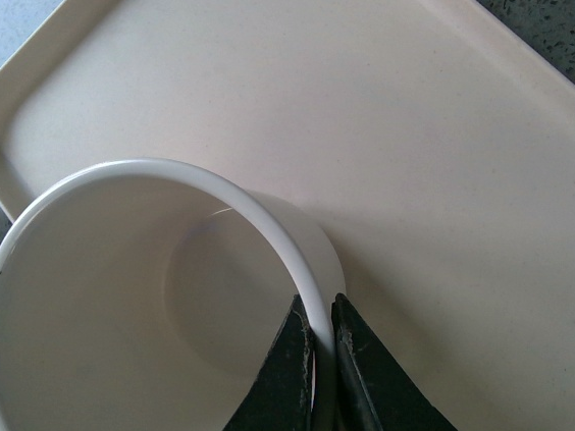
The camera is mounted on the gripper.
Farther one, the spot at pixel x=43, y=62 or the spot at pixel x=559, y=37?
spot at pixel x=43, y=62

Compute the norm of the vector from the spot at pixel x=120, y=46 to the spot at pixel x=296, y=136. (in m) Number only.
0.104

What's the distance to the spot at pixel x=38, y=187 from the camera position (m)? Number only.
0.205

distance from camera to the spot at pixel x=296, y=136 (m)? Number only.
0.184

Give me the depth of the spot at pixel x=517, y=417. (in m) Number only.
0.156

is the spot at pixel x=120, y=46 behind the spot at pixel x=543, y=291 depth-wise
yes

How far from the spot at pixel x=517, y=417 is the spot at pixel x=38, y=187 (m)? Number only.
0.241

